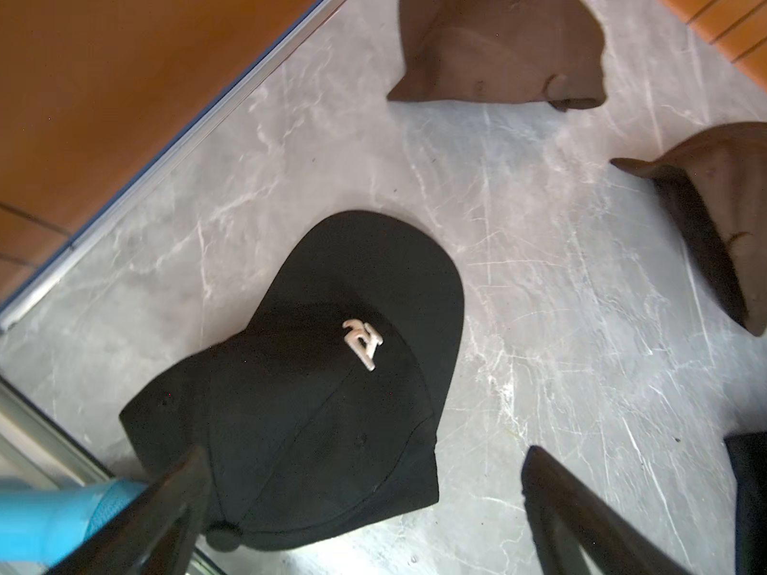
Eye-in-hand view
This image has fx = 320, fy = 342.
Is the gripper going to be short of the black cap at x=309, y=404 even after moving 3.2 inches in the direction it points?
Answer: No
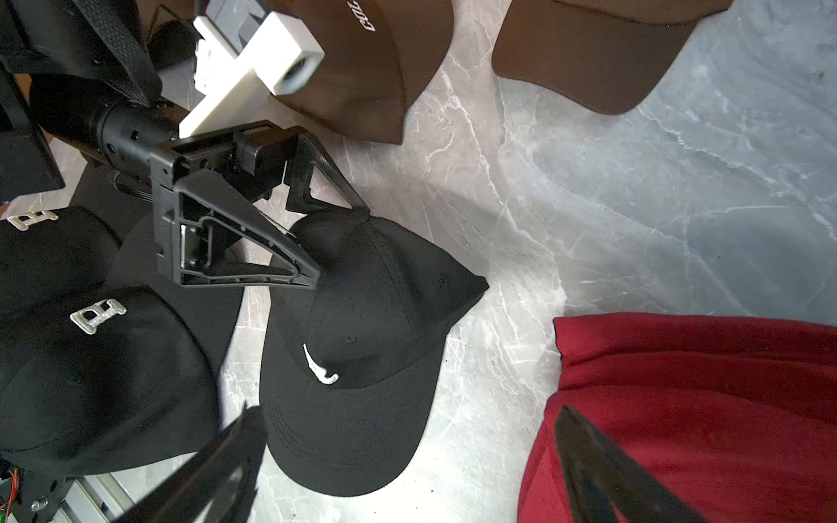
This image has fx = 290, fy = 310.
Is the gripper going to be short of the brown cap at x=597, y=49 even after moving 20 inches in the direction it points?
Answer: No
